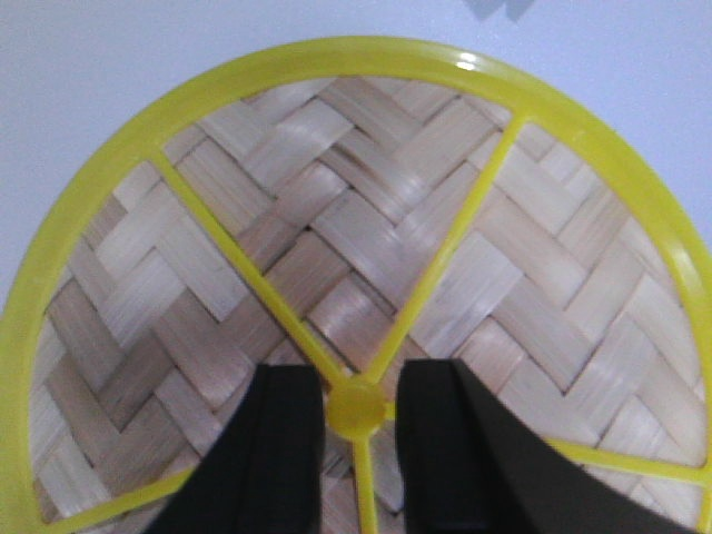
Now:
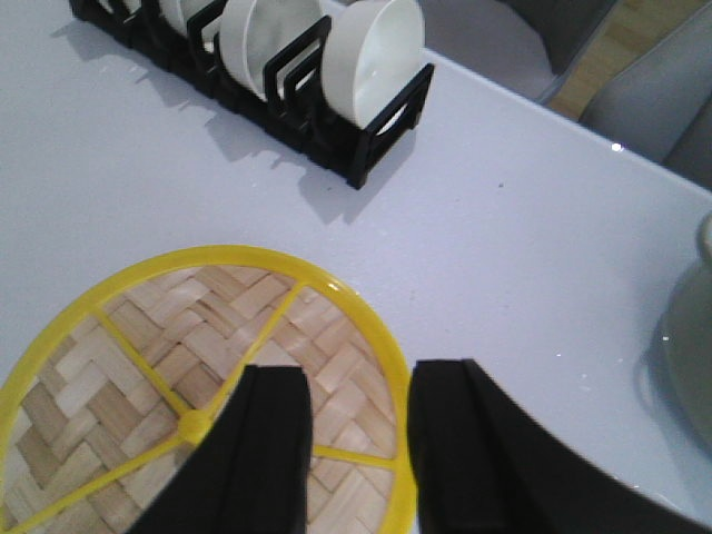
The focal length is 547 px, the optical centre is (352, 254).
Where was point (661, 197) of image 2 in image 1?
out of view
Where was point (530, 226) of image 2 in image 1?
out of view
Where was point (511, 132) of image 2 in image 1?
out of view
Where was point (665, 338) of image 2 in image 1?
out of view
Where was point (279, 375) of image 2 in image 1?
on the gripper
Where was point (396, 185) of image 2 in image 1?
out of view
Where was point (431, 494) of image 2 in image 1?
on the gripper
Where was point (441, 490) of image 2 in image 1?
on the gripper
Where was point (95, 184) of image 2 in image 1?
out of view
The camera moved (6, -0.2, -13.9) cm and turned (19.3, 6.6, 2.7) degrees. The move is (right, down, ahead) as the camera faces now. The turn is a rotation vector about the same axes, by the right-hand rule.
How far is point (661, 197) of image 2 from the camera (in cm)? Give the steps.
Match in image 1: out of view, so can't triangulate
Depth by eye ≈ 58.2 cm
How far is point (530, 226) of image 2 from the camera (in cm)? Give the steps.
Match in image 1: out of view, so can't triangulate
Depth by eye ≈ 54.2 cm
